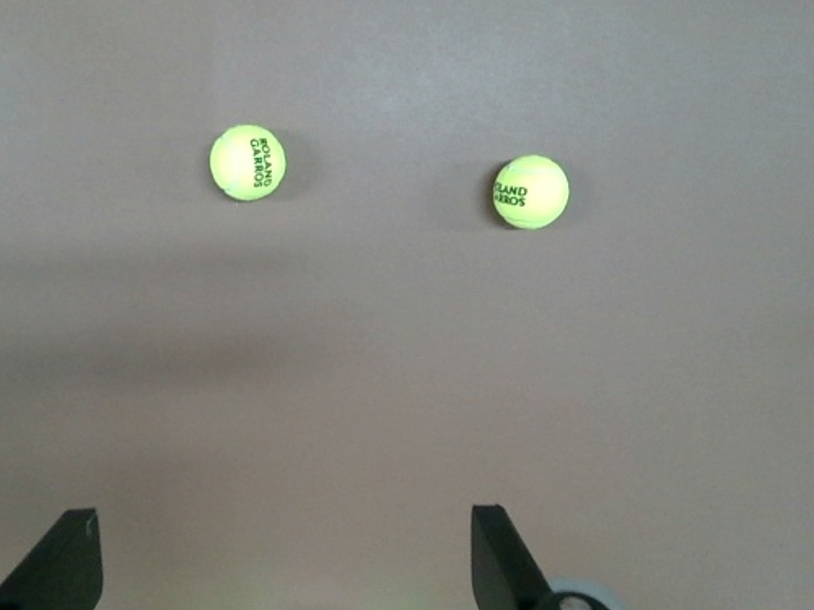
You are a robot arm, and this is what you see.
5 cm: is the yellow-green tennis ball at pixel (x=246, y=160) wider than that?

Yes.

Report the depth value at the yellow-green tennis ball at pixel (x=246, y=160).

Around 56.3 cm.

